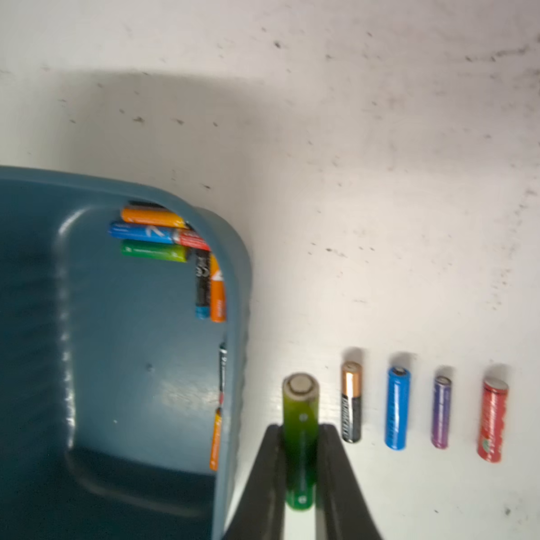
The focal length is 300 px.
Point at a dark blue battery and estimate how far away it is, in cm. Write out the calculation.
Location: (398, 375)
Opposite edges: (395, 449), (399, 367)
Apparent size = √((399 − 395)² + (449 − 367)²) = 82 px
True size ≈ 5.2 cm
Depth = focal length × true size ÷ apparent size = 300 × 5.2 ÷ 82 = 19.0 cm
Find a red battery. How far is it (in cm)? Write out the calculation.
Location: (494, 396)
Opposite edges: (487, 461), (496, 378)
Apparent size = √((496 − 487)² + (461 − 378)²) = 83 px
True size ≈ 5.1 cm
Depth = focal length × true size ÷ apparent size = 300 × 5.1 ÷ 83 = 18.4 cm
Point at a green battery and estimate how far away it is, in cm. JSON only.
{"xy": [299, 385], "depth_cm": 8.1}
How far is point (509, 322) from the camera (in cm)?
18.4
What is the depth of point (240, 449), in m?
0.224
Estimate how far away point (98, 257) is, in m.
0.205
